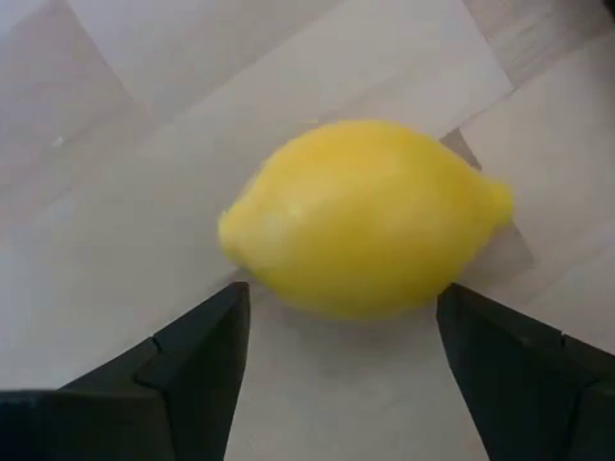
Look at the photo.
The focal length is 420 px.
Q1. What vertical correction in the tool frame aligns the tool tip with the yellow lemon?
Options: 1.1 inches down | 1.1 inches up
A1. 1.1 inches up

Q2. How far does the yellow lemon lie from the point of view of this shot?
Options: 2.2 inches | 1.3 inches | 3.6 inches
A2. 3.6 inches

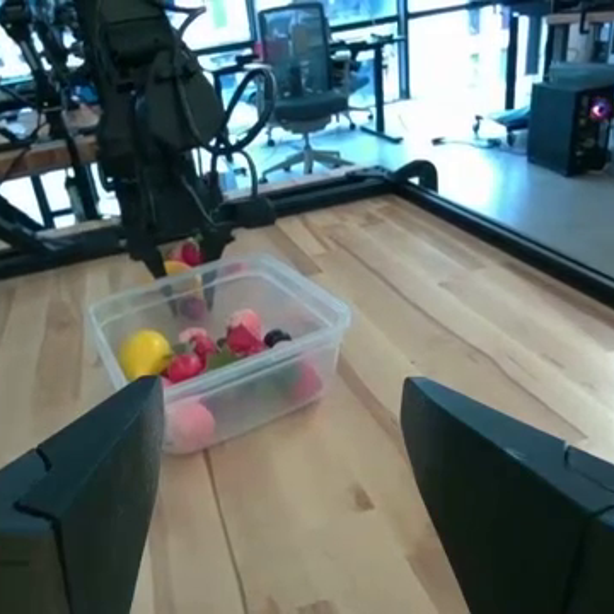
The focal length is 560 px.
Q3. How far does the yellow lemon at 147,348 lie from the point of view of this shot?
Options: 10.5 inches | 17.0 inches | 4.0 inches | 6.4 inches
A3. 17.0 inches

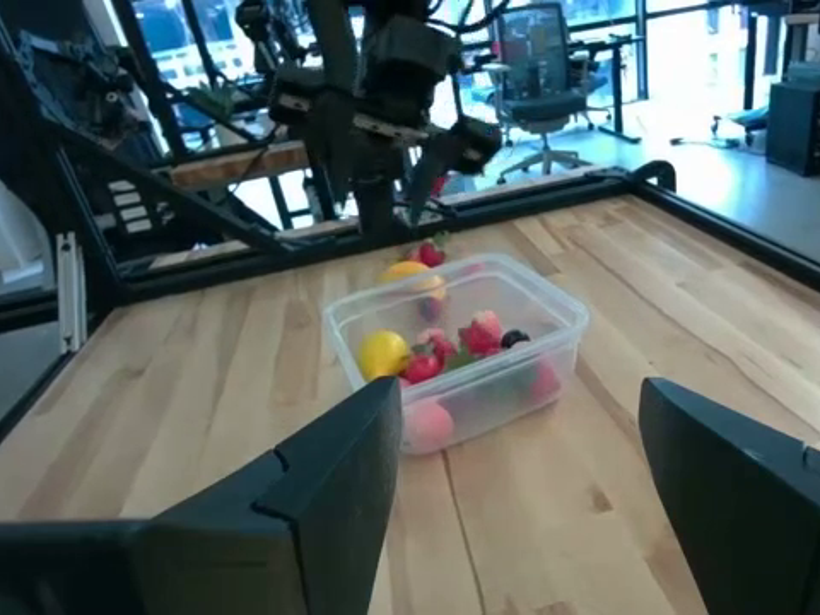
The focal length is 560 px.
Q4. How far does the yellow lemon at 385,349 lie from the point of view of this shot?
Options: 48.4 inches | 28.7 inches | 17.0 inches
A4. 17.0 inches

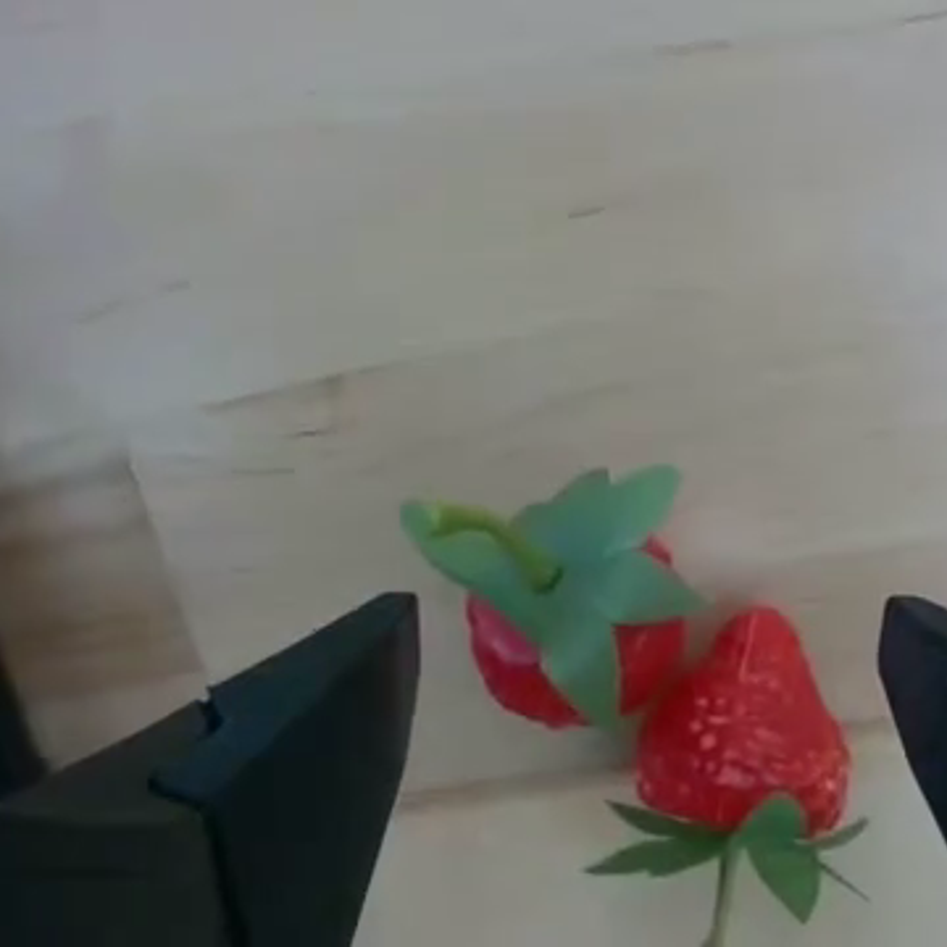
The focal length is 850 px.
Q5. How far does the red strawberry at 653,643 lie from the point of view of this shot?
Options: 4.7 inches | 2.8 inches
A5. 4.7 inches

